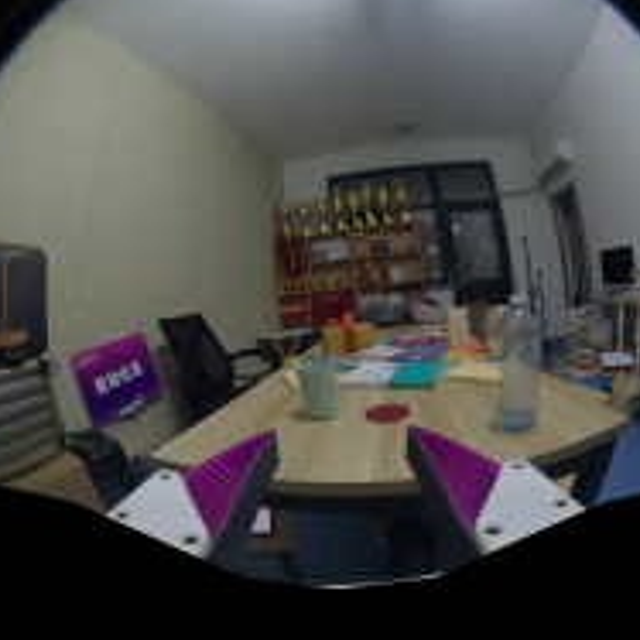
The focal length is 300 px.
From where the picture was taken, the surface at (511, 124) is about 2.55 m away.
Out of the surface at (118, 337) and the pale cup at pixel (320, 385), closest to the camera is the pale cup at pixel (320, 385).
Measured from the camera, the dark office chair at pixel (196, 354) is 1.76 m away.
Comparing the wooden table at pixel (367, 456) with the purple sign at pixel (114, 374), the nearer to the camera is the wooden table.
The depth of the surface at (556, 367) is 1.91 m.
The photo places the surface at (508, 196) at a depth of 3.12 m.
